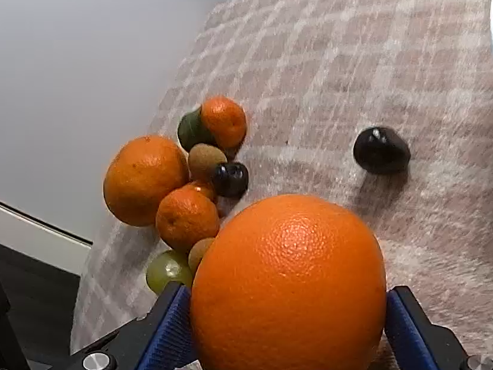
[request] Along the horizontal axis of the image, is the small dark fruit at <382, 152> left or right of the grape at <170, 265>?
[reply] right
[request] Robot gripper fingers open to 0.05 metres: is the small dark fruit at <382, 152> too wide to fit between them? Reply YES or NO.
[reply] NO
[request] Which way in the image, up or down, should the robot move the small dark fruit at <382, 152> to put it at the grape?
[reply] down
